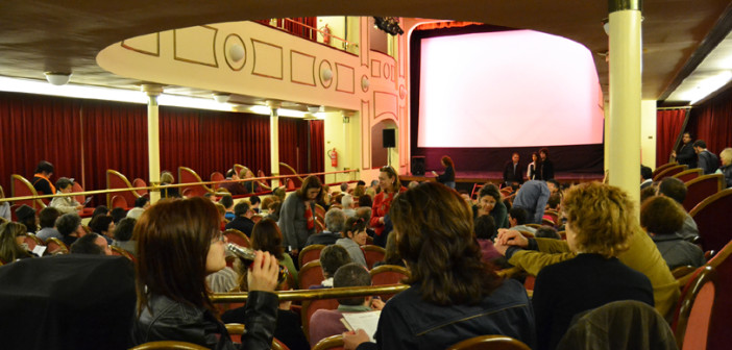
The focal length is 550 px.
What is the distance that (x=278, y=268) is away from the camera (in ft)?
5.06

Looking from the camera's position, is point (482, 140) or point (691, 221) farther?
point (482, 140)

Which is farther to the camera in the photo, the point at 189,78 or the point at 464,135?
the point at 464,135

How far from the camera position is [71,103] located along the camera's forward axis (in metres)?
10.3

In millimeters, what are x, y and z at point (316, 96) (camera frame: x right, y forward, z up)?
(-1118, 12438, 1777)

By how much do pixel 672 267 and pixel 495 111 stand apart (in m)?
14.6

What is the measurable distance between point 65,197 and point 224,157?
6.56m

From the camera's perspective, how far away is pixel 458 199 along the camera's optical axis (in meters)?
1.43

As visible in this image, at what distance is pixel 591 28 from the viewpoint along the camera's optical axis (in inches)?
192

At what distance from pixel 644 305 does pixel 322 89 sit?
12.0 m

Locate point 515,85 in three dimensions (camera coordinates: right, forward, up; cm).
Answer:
(447, 1645, 266)

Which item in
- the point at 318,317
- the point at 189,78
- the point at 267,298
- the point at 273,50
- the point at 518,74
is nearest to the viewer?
the point at 267,298

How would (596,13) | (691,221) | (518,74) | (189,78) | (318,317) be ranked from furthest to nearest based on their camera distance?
(518,74) > (189,78) > (596,13) > (691,221) > (318,317)

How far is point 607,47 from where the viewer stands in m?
5.84

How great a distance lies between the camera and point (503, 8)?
14.0 ft

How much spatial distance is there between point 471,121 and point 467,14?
12863 millimetres

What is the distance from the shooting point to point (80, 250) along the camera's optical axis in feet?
10.4

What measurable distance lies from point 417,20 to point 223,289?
15611 millimetres

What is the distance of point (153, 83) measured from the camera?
26.8ft

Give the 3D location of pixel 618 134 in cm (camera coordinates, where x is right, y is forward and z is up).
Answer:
(150, 327, 24)

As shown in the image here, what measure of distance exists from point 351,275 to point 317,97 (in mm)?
10423

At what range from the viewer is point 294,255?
4.87m

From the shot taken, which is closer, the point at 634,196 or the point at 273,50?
the point at 634,196
